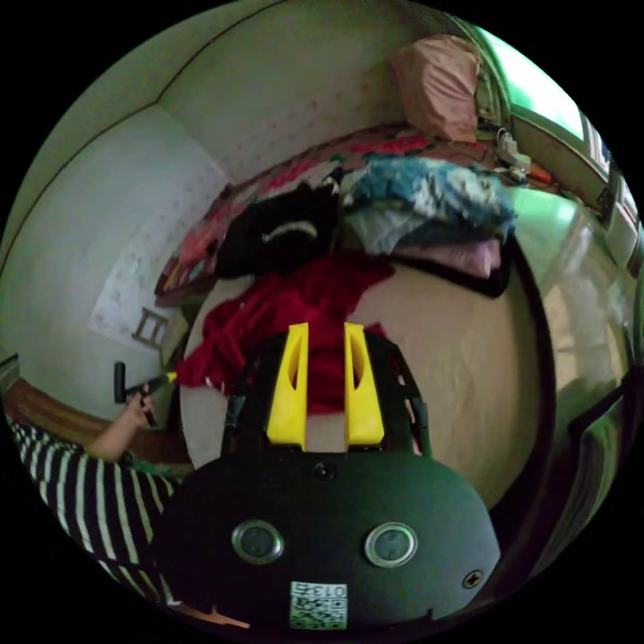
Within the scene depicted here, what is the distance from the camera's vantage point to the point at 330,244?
16.37 inches

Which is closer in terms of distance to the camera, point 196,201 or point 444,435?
point 444,435

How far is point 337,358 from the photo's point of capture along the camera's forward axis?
333 millimetres

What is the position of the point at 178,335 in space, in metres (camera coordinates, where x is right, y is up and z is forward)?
(-1.162, -0.065, 1.257)

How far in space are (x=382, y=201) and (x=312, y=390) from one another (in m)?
0.34

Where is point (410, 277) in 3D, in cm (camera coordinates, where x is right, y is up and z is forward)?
(17.0, 9.8, 34.6)

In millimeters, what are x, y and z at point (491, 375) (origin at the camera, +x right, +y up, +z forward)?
(260, -75, 221)

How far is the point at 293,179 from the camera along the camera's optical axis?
3.498 ft

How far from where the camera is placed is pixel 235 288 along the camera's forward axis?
1.967ft

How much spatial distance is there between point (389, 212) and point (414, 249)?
0.350ft

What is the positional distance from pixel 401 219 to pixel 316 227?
19.3 centimetres

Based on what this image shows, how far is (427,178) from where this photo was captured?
235 millimetres

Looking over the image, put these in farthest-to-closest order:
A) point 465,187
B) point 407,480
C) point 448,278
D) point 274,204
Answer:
1. point 274,204
2. point 448,278
3. point 465,187
4. point 407,480

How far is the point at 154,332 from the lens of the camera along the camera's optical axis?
1373 mm

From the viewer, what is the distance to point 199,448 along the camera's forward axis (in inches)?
15.73

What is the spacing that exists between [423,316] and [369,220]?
18.7 cm

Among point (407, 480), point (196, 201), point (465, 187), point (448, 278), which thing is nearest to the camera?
point (407, 480)

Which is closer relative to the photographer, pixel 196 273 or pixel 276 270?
pixel 276 270

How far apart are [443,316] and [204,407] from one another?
0.62 meters

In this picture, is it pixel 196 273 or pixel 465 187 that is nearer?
pixel 465 187

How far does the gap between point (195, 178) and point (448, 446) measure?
277.2 centimetres

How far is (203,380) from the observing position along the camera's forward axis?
45.3 centimetres

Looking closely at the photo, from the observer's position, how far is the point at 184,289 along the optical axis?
3.716ft
